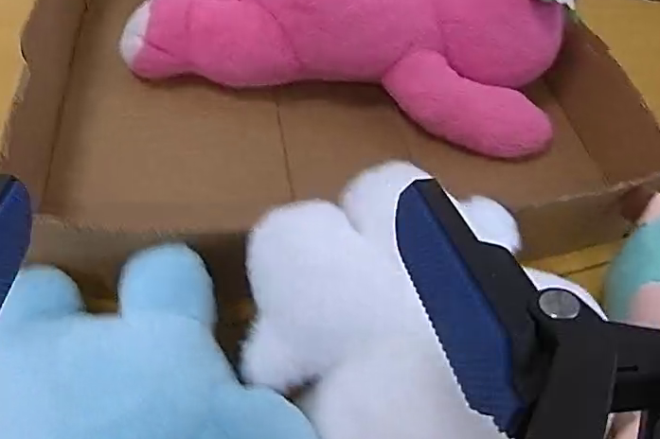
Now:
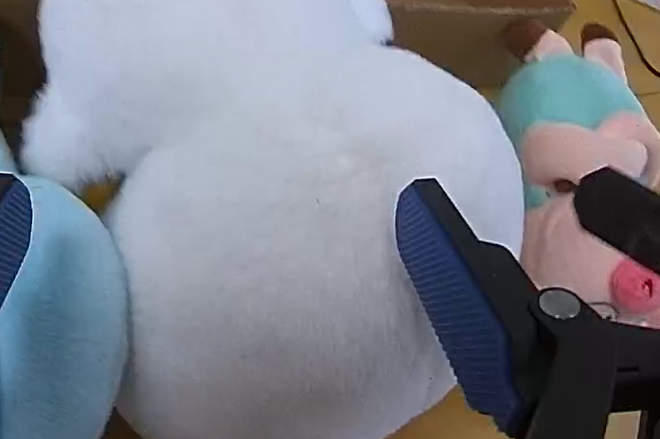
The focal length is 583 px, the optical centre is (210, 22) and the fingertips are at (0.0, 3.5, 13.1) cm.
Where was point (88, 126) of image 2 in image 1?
[293, 350]
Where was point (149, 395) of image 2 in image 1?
out of view
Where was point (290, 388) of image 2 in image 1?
out of view
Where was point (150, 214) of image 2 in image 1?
[339, 407]
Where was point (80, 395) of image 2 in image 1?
out of view
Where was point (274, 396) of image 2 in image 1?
out of view
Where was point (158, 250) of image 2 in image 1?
[346, 432]
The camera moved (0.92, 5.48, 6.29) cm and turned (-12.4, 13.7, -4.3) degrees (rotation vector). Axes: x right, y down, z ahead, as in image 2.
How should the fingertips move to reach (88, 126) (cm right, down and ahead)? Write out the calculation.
Same point in image 1: (293, 350)
Lens distortion: too large to triangulate
Depth by eye ≈ 16.7 cm
Right of the camera = (x - centre x) * depth / focal length = (88 - 210) * 16.7 / 583 = -3.5 cm
Down from the camera = (y - centre y) * depth / focal length = (126 - 22) * 16.7 / 583 = 3.0 cm
From the fingertips = (right, down, depth) - fingertips = (-3.5, 3.0, 16.7) - (0.0, 3.5, 13.1) = (-3.5, -0.5, 3.6) cm
Would the fingertips close on that exact spot? no
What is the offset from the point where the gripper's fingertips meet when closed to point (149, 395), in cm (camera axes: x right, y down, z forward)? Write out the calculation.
Same point in image 1: out of view, so can't triangulate
Depth by eye ≈ 12.9 cm
Right of the camera ≈ -1.6 cm
Down from the camera ≈ 9.7 cm
From the fingertips = (right, down, depth) - fingertips = (-1.6, 9.7, 12.9) - (0.0, 3.5, 13.1) = (-1.6, 6.2, -0.2) cm
Would the fingertips close on that exact spot? no
